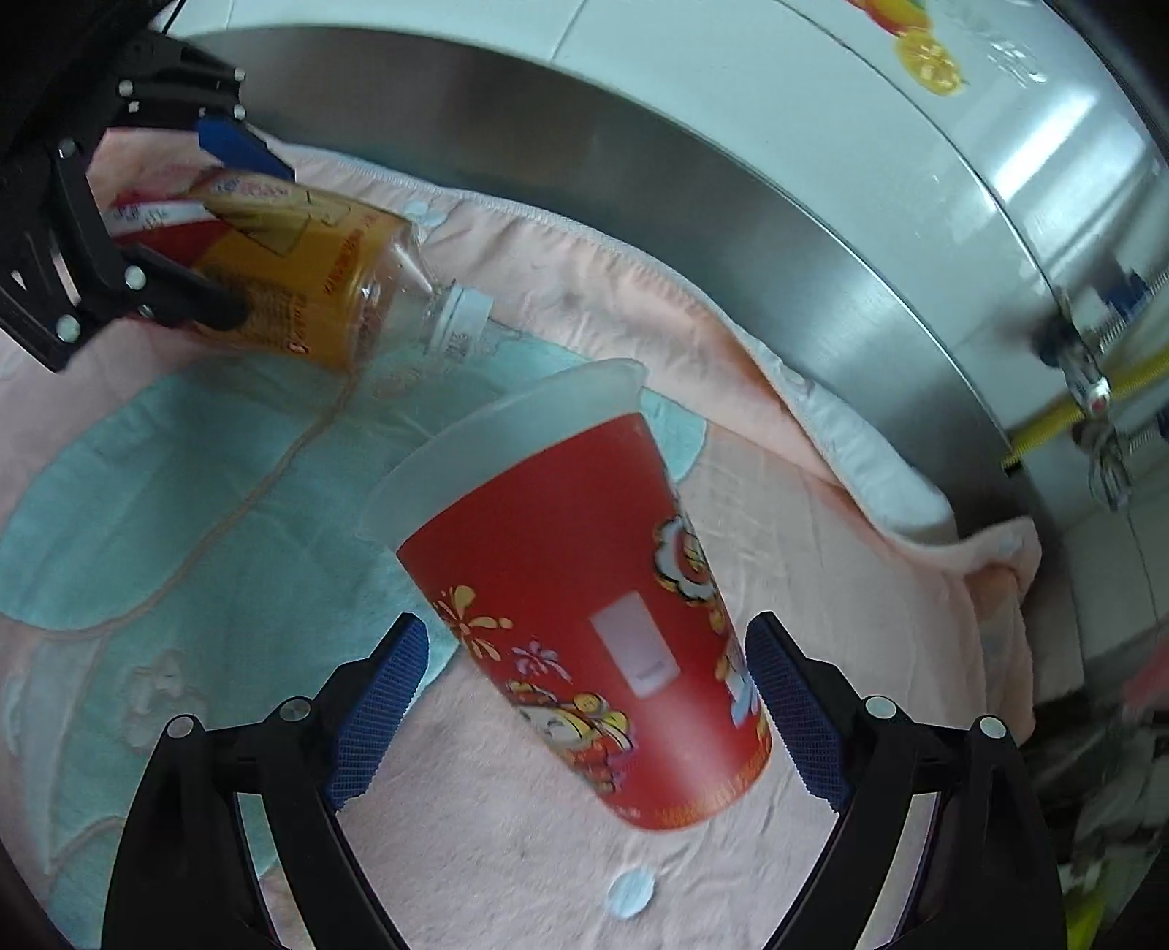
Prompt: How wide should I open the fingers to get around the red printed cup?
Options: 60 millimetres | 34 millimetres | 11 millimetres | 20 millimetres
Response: 60 millimetres

